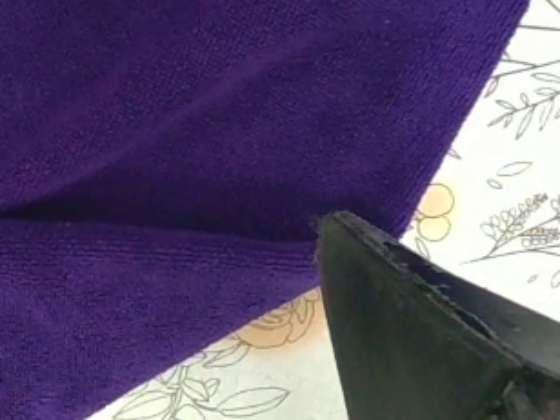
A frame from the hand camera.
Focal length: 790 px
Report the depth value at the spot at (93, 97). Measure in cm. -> 19.0 cm
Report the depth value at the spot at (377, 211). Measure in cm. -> 21.3 cm
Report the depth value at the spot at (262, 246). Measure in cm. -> 20.6 cm
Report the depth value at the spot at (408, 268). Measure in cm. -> 11.7 cm
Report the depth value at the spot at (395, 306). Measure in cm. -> 11.3 cm
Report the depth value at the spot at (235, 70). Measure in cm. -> 19.3 cm
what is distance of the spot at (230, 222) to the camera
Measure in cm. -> 20.5 cm
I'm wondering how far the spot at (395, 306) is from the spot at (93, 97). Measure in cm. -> 10.6 cm
